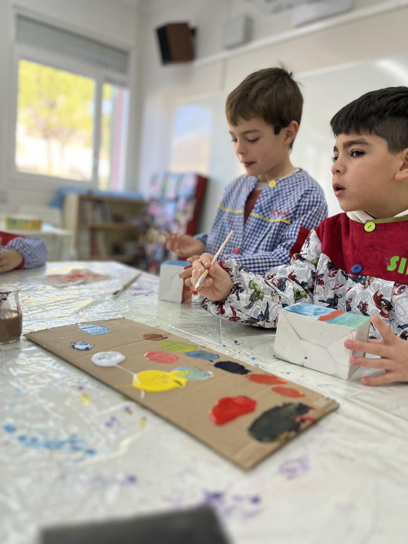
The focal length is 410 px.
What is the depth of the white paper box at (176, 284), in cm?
111.9
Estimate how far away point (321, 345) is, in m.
0.69
